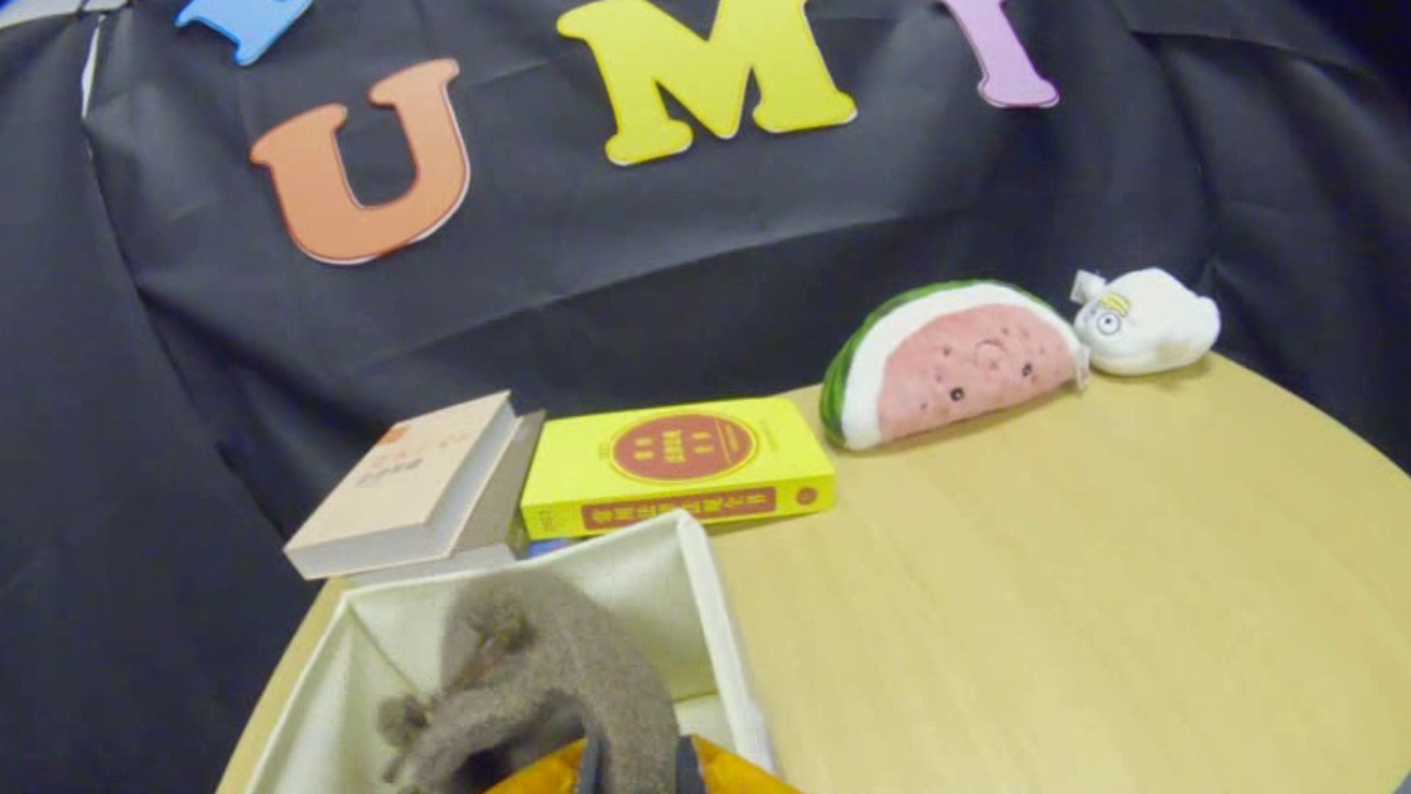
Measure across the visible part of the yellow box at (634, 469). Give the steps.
Actual span ≈ 27.2 cm
Edge pixels: (527, 481), (826, 450)
Span in the image = √((826 - 527)² + (481 - 450)²) = 301 px
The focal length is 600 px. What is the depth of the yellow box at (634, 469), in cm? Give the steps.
Depth = focal length · actual span / span in the image = 600 · 27.2 / 301 = 54.2 cm
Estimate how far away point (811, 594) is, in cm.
42.1
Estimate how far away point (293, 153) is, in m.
0.62
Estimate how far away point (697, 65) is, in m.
0.61
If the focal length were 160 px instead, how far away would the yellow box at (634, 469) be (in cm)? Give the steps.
Depth = focal length · actual span / span in the image = 160 · 27.2 / 301 = 14.5 cm
